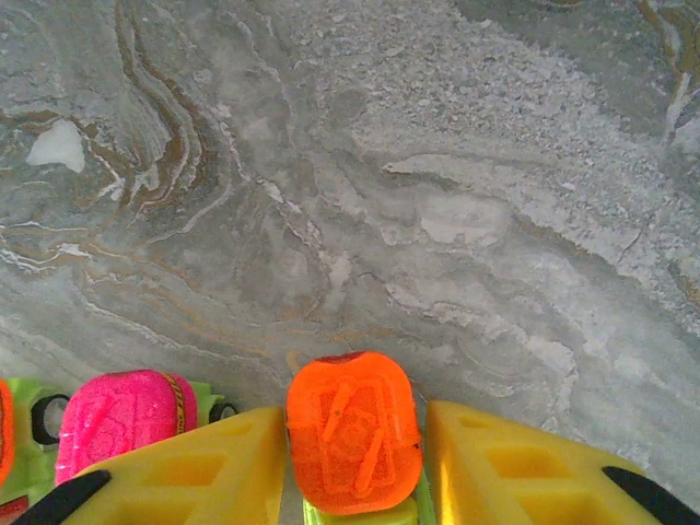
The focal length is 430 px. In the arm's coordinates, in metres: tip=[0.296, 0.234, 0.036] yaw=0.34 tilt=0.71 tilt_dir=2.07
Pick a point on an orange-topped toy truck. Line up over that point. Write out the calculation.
Orange-topped toy truck: at (352, 438)
Spot straight below the gripper: (356, 424)
Offset right in the picture ≈ 0.001 m
Offset up in the picture ≈ 0.000 m
Picture right, in the arm's axes = (cos(yaw), sin(yaw)) = (cos(0.34), sin(0.34)) = (0.943, 0.333)
Picture up, in the arm's axes = (-sin(yaw), cos(yaw)) = (-0.333, 0.943)
Move = offset right × picture right + offset up × picture up = 0.001 × (0.943, 0.333) + 0.000 × (-0.333, 0.943) = (0.001, 0.000) m
Target = tip + move = (0.296, 0.234) + (0.001, 0.000) = (0.297, 0.234) m
Length of the move = √(0.001² + 0.000²) = 0.001 m
Lined up to begin with (within 0.02 m)? 0.001 < 0.02, so yes
